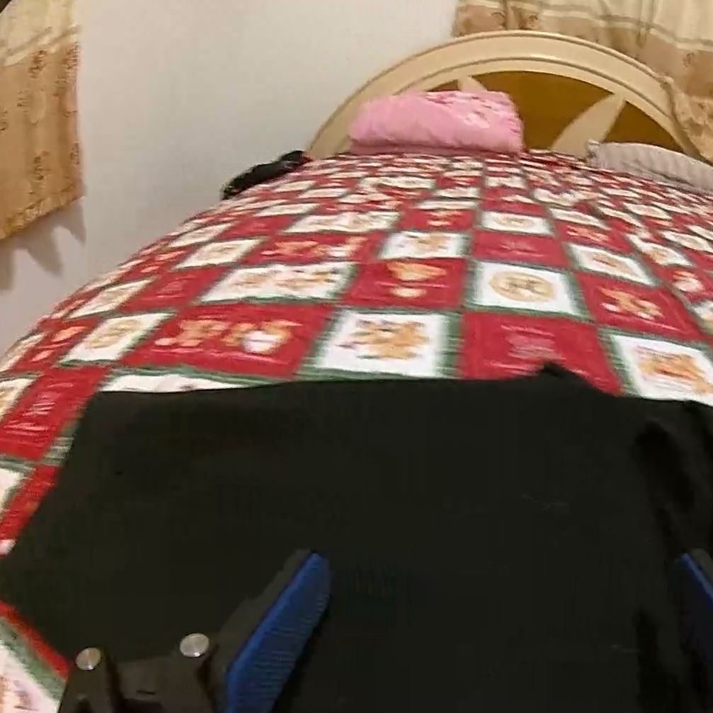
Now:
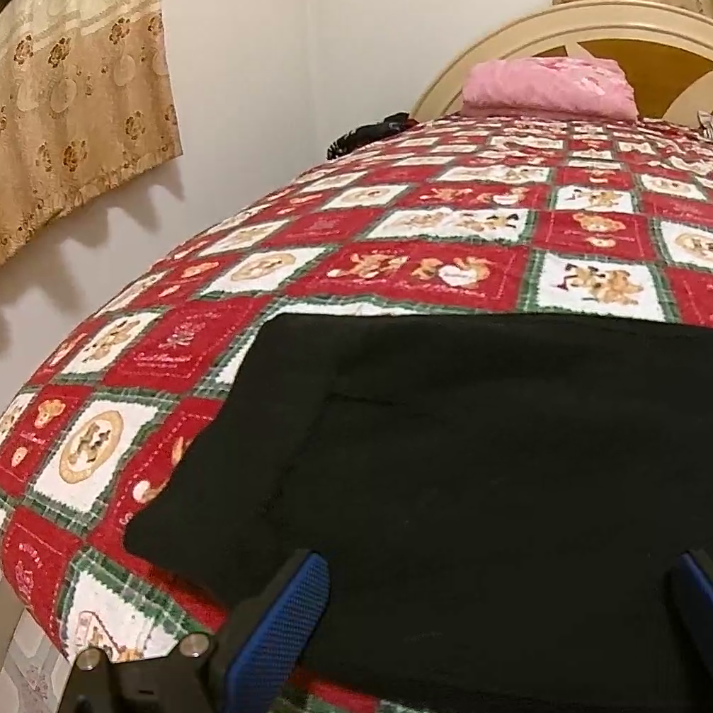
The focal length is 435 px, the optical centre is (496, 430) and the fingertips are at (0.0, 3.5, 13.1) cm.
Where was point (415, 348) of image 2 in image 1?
[178, 424]
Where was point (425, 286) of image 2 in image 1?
[230, 353]
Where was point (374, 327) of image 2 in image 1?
[154, 406]
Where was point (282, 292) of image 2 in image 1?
[118, 362]
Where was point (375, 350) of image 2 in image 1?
[148, 431]
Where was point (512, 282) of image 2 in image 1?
[302, 344]
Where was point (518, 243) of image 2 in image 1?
[327, 300]
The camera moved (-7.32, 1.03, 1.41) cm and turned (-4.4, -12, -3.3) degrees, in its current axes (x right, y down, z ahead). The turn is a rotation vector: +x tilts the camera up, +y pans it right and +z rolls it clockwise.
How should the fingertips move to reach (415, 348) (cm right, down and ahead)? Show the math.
Same point in image 1: (178, 424)
Lens distortion: too large to triangulate
Depth ≈ 15.9 cm
Right of the camera ≈ -3.1 cm
Down from the camera ≈ -3.1 cm
From the fingertips = (right, down, depth) − fingertips = (-3.1, -3.1, 15.9) − (0.0, 3.5, 13.1) = (-3.1, -6.6, 2.8) cm
If I closed now, would that point be between the fingertips? no
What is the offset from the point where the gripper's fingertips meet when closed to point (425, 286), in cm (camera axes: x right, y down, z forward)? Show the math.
Same point in image 1: (230, 353)
Lens distortion: too large to triangulate
Depth ≈ 25.0 cm
Right of the camera ≈ -4.3 cm
Down from the camera ≈ -8.7 cm
From the fingertips = (right, down, depth) − fingertips = (-4.3, -8.7, 25.0) − (0.0, 3.5, 13.1) = (-4.3, -12.2, 11.9) cm
If I closed now, would that point be between the fingertips? no
